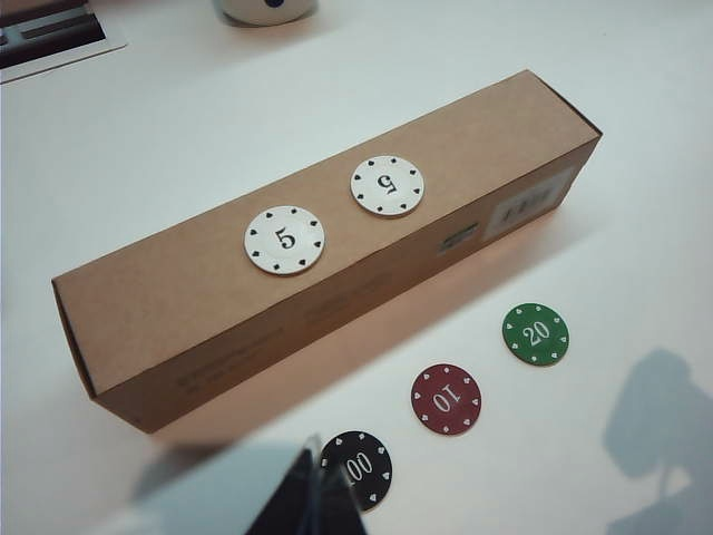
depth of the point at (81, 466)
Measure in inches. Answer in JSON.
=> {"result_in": 10.1}
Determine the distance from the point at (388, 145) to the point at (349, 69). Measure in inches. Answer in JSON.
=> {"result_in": 6.1}
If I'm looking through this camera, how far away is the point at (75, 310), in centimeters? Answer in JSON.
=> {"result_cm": 22.5}
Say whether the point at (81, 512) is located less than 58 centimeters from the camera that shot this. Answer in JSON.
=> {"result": true}
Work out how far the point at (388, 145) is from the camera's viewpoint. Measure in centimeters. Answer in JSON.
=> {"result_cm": 27.8}
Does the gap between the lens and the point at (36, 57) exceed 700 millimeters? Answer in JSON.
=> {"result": false}
